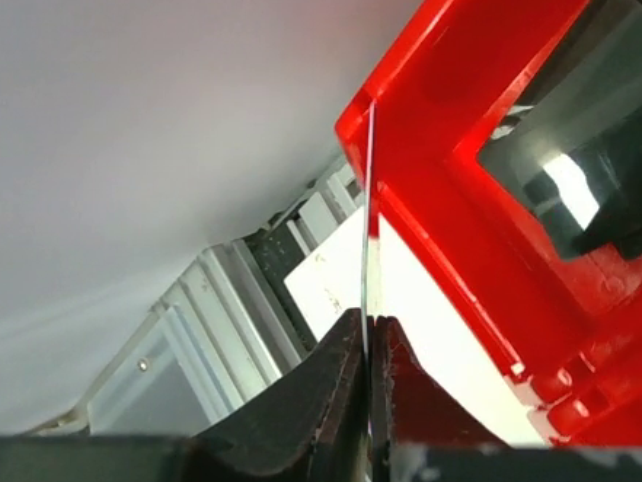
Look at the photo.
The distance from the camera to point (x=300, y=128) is three hundred nineteen millimetres.
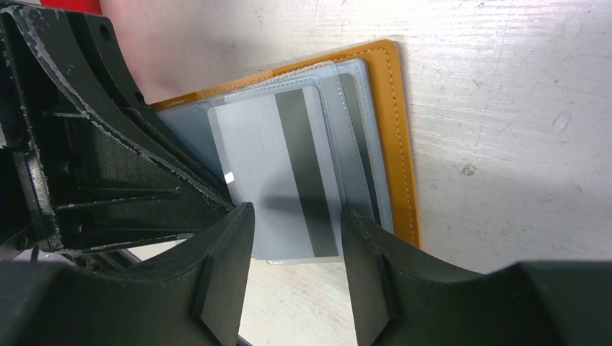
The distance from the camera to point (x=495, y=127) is one hundred thirteen millimetres.
